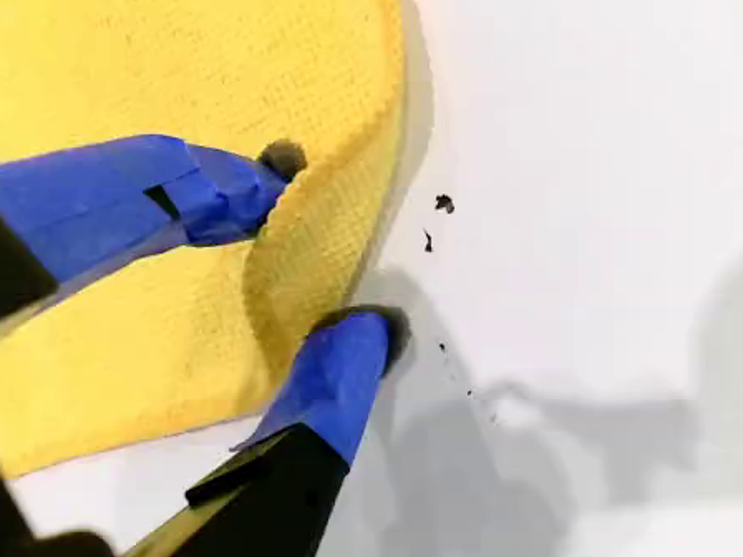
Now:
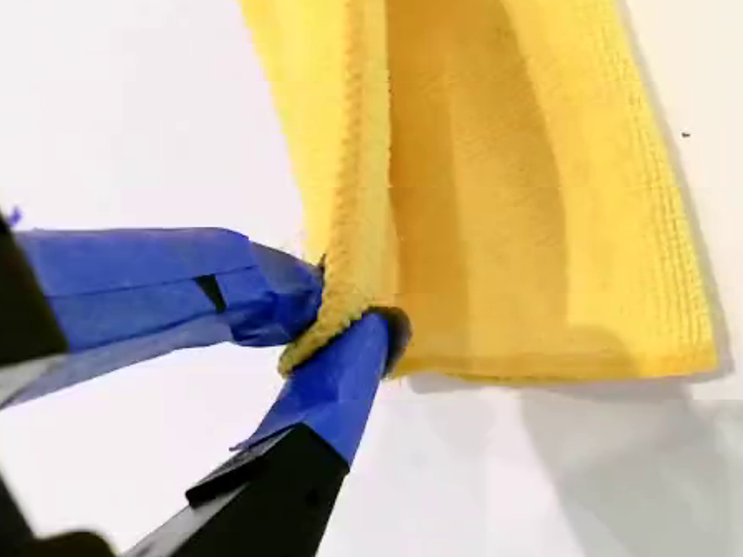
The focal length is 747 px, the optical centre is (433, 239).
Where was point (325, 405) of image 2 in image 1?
on the gripper
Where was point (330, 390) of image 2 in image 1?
on the gripper
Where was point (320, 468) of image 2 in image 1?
on the gripper
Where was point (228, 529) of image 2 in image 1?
on the gripper
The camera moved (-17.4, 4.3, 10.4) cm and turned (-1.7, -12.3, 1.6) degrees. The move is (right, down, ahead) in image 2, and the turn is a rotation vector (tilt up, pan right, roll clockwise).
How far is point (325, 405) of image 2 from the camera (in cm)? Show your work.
Same point in image 1: it moves with the camera, so can't triangulate
Depth ≈ 11.0 cm
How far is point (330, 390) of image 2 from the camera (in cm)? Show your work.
Same point in image 1: it moves with the camera, so can't triangulate
Depth ≈ 11.3 cm
